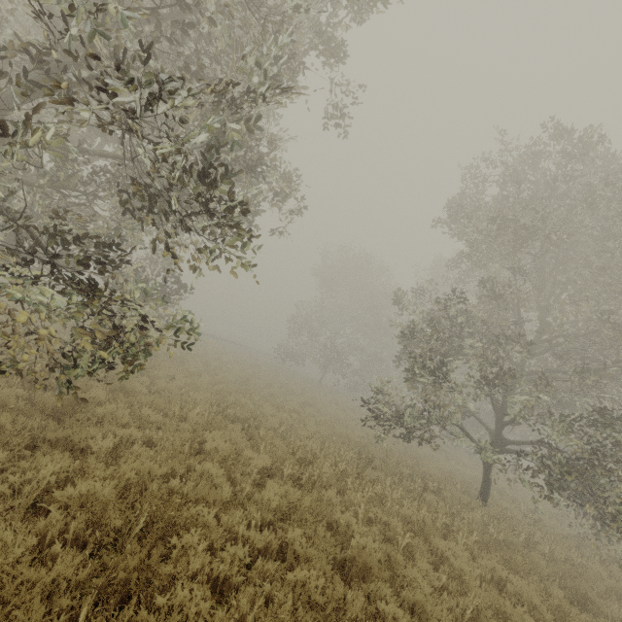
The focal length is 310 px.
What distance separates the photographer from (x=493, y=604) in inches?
203

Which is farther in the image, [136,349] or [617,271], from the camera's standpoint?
[617,271]

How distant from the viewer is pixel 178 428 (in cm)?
766

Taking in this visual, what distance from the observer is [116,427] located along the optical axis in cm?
631

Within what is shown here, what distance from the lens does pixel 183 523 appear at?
4125mm

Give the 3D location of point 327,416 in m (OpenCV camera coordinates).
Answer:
(0.86, 5.65, 16.66)

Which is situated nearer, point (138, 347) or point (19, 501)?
point (19, 501)

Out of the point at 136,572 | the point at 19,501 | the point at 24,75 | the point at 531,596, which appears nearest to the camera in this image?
the point at 136,572

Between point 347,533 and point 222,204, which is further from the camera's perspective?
point 347,533

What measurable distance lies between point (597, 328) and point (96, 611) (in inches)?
552

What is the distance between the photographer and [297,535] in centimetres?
513

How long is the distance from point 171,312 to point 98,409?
2.50 metres

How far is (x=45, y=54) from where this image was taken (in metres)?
4.21

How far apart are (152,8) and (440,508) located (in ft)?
41.2

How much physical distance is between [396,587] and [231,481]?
353 cm

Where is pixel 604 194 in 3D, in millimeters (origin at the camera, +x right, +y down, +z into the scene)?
(9150, -3626, 9711)

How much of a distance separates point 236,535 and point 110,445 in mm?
2717

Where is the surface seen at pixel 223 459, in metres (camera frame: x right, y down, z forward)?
(-1.83, 3.08, 6.46)

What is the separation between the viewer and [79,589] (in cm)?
333

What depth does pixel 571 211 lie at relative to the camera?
33.4 ft

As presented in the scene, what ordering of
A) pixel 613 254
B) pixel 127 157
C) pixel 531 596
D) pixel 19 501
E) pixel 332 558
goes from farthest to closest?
pixel 613 254 > pixel 127 157 > pixel 531 596 > pixel 332 558 > pixel 19 501

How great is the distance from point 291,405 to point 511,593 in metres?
10.9

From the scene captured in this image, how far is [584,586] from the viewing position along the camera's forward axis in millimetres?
7258
